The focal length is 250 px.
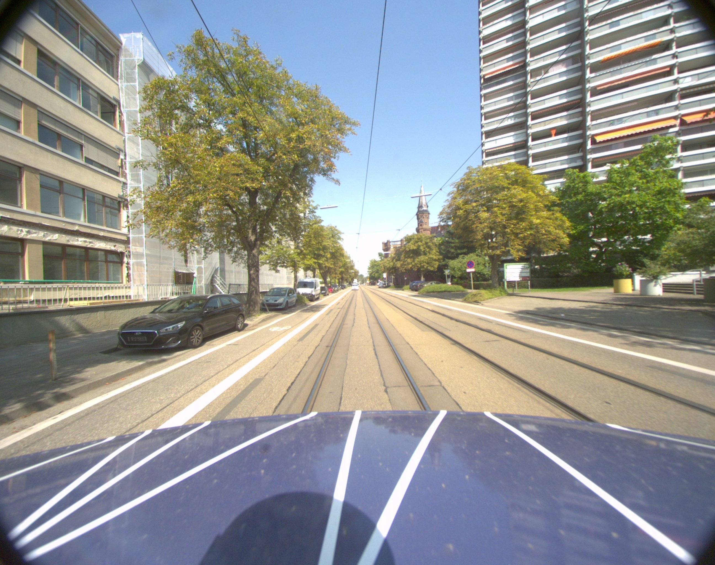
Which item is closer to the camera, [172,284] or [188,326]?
[188,326]

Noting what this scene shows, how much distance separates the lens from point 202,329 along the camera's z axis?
7493 millimetres

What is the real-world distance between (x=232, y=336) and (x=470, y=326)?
28.6 ft

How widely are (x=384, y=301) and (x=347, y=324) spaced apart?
430 inches

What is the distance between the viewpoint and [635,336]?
7.01 m

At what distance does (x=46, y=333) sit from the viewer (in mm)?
7672

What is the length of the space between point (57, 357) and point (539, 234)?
23.7m

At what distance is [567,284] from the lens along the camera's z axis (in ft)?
85.0

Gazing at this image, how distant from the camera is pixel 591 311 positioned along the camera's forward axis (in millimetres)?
11585

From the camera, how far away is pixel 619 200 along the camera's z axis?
19.6 m

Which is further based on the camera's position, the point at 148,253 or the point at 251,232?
the point at 148,253

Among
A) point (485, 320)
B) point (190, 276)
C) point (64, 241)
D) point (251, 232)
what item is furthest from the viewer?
point (190, 276)

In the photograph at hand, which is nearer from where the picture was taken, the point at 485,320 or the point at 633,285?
the point at 485,320

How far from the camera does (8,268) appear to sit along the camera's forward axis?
20703 mm

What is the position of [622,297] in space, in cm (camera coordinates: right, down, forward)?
(1642, 74, 1564)

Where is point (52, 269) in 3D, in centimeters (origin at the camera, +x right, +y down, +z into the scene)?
(-2459, -126, 2015)

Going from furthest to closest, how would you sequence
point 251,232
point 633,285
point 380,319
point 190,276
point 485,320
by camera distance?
1. point 190,276
2. point 633,285
3. point 251,232
4. point 380,319
5. point 485,320

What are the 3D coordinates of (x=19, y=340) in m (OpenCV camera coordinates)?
(-9.55, 1.56, 7.06)

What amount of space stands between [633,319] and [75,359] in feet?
56.7

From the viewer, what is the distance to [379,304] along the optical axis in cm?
1857

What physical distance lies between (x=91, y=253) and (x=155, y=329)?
19.0 metres

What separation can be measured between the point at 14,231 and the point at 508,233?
29.2 metres

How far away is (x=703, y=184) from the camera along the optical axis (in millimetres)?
25728
